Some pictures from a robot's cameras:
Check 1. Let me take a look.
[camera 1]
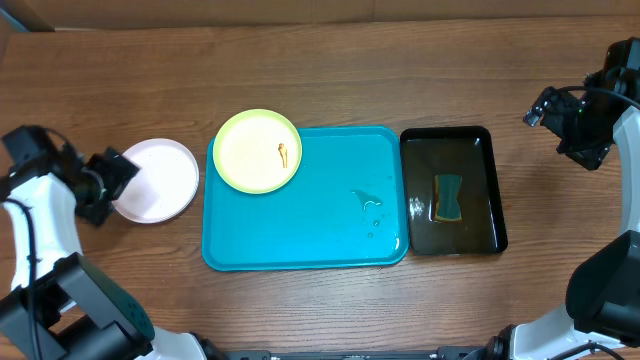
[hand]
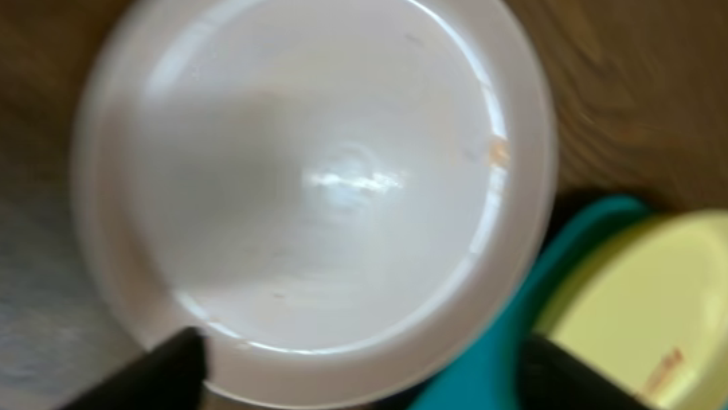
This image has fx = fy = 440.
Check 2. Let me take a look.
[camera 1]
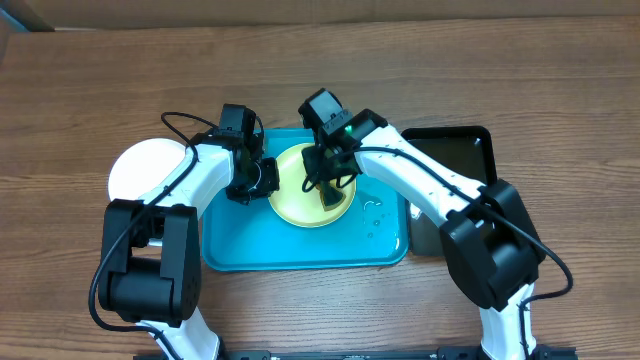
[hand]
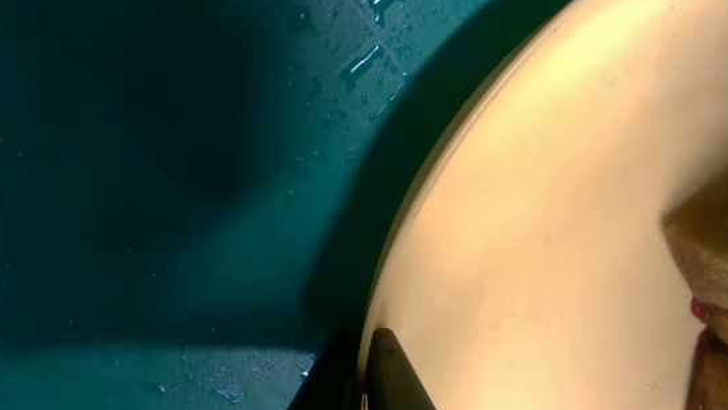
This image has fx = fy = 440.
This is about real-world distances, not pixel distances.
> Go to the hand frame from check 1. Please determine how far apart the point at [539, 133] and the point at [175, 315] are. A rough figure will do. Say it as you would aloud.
One hundred seventy-two millimetres.
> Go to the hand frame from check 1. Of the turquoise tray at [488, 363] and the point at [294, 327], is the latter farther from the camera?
No.
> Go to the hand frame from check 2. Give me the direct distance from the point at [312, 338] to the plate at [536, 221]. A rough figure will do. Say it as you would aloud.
Fifty-eight millimetres.
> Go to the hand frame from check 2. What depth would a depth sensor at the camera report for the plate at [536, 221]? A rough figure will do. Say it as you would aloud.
One hundred one millimetres.
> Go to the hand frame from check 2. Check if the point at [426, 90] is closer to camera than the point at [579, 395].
Yes.
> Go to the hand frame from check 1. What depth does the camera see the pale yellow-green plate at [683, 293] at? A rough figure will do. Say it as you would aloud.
Two hundred eighty-seven millimetres.
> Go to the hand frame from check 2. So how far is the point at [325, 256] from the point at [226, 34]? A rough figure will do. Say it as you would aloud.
Forty-six millimetres.
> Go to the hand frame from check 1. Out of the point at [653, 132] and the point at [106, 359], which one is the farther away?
The point at [653, 132].
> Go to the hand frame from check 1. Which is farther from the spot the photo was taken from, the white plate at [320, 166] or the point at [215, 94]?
The white plate at [320, 166].
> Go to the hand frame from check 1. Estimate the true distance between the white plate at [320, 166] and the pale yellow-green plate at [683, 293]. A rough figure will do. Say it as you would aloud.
Two hundred sixty-three millimetres.
